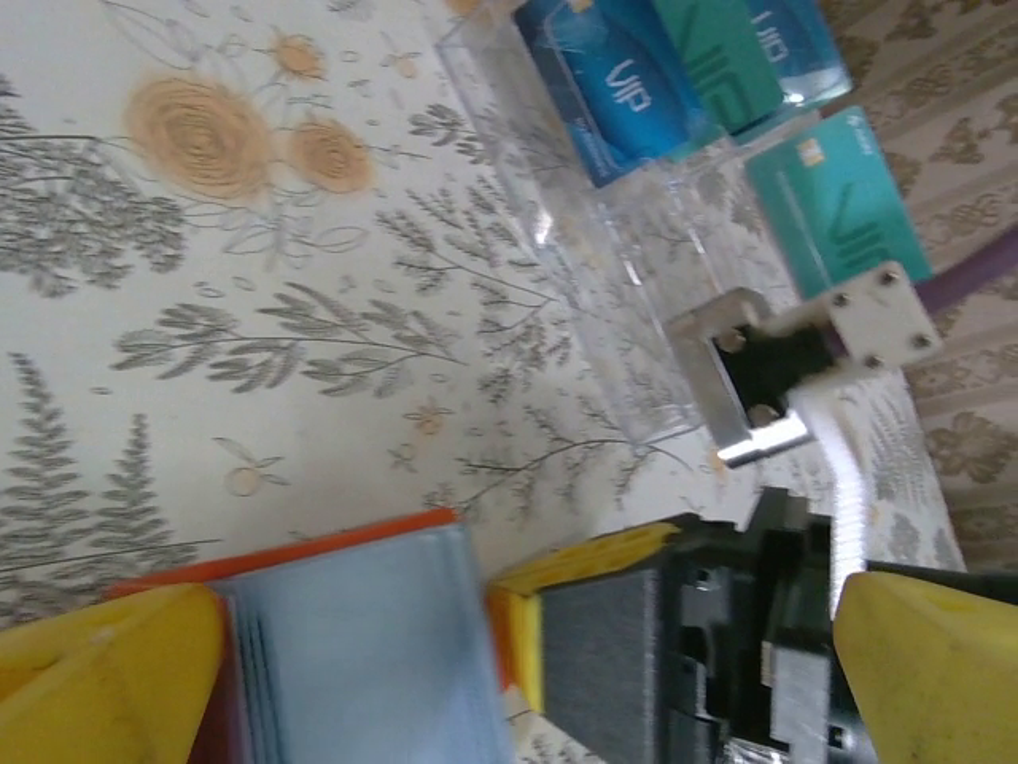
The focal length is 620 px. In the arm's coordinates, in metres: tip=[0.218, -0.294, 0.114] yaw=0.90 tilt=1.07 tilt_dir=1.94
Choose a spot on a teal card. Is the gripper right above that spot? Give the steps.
Teal card: pixel (832, 206)
Where the gripper would land: (313, 624)
Gap right in the picture ≈ 0.186 m
Gap up in the picture ≈ 0.173 m
Picture right, in the arm's axes = (cos(yaw), sin(yaw)) = (cos(0.90), sin(0.90)) = (0.622, 0.783)
Picture up, in the arm's axes = (-sin(yaw), cos(yaw)) = (-0.783, 0.622)
Move = gap right × picture right + gap up × picture up = 0.186 × (0.622, 0.783) + 0.173 × (-0.783, 0.622) = (-0.020, 0.253) m
Target = tip + move = (0.218, -0.294) + (-0.020, 0.253) = (0.198, -0.041) m
Distance to move = √((-0.020)² + 0.253²) = 0.254 m
Lined up (within 0.02 m)? 0.254 ≥ 0.02, so no
